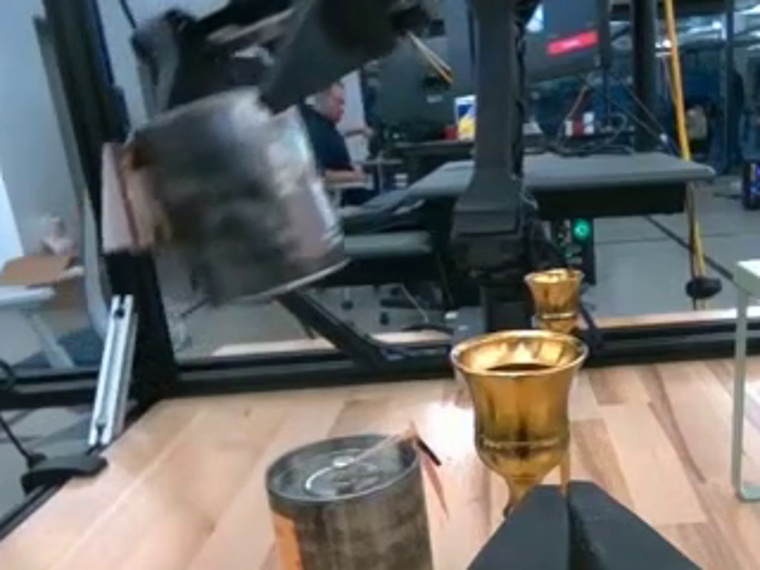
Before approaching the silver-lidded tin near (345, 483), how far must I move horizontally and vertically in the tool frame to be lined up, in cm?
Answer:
left 7.8 cm, then down 10.9 cm
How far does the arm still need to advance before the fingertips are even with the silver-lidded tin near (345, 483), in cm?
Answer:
approx. 21.7 cm
